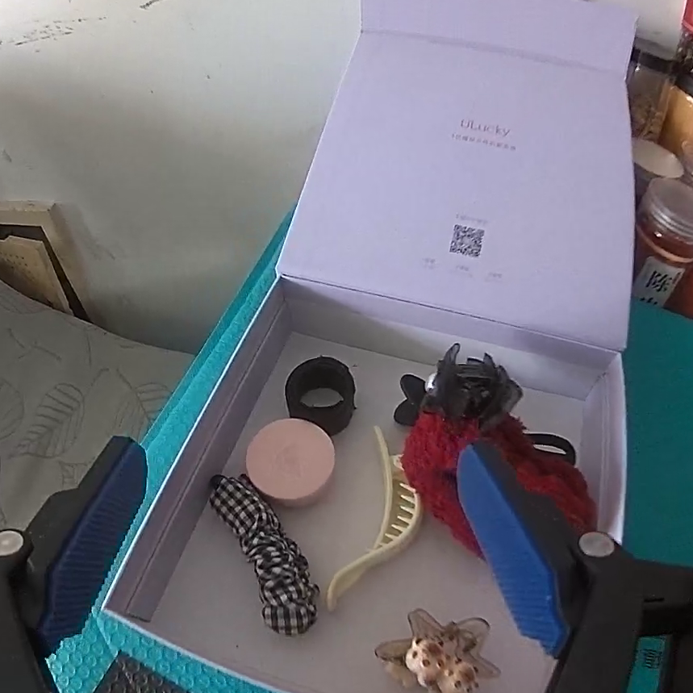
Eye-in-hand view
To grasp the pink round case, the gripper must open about 2.0 inches.
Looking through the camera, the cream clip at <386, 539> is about 9.9 inches away.
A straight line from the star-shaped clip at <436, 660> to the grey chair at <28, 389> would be 27.1 inches long.
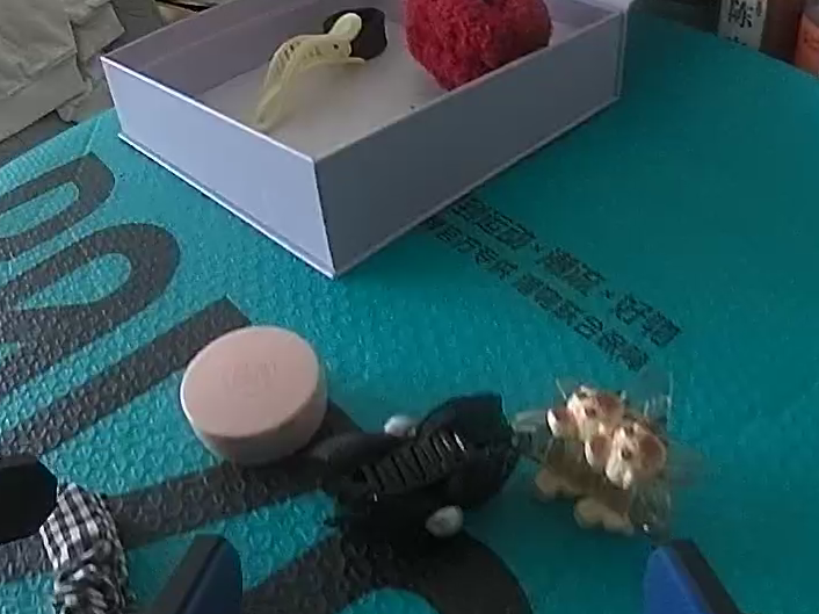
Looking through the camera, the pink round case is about 9.5 inches away.
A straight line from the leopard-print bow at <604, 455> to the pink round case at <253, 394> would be 4.7 inches long.
